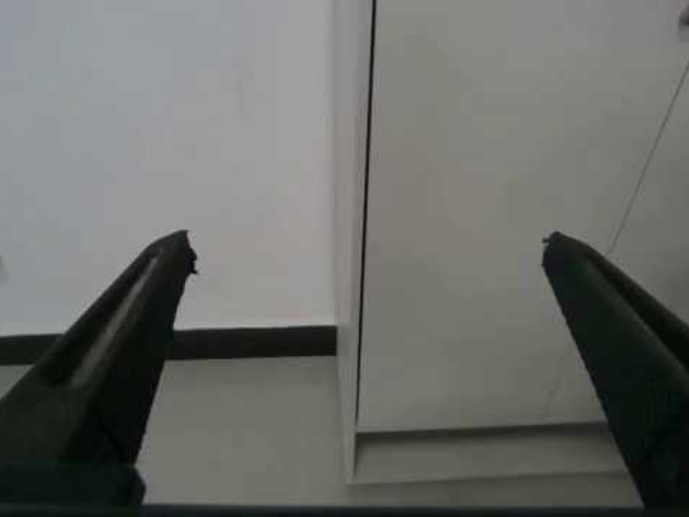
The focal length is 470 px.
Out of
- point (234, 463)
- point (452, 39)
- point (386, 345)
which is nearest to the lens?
point (452, 39)

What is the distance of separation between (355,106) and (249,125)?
294mm

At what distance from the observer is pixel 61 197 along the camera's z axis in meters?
0.627

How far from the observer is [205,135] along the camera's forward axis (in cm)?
60.1

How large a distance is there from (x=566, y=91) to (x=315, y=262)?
44.1 centimetres

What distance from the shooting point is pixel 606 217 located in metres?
0.418

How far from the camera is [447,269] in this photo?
1.421 ft

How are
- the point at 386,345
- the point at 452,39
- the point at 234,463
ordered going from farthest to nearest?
the point at 234,463
the point at 386,345
the point at 452,39

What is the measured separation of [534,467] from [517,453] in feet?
0.095

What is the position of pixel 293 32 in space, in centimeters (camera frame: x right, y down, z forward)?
(-6.1, -26.8, 55.1)

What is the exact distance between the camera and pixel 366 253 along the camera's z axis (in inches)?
16.32

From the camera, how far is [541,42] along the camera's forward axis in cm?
33.0

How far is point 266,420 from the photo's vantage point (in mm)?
711

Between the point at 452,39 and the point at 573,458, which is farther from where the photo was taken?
the point at 573,458

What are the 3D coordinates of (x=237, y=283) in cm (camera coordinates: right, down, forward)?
(-16.8, 3.9, 72.3)

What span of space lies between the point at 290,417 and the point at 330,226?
0.302 metres

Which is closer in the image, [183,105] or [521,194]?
[521,194]

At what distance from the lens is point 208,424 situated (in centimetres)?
70.2

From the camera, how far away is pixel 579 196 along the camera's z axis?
40.2 centimetres

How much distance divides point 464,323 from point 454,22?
0.281 meters

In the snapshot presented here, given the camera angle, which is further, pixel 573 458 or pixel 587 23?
pixel 573 458

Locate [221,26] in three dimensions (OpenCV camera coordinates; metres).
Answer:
(-0.145, -0.273, 0.543)

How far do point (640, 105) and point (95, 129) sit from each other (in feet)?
1.949
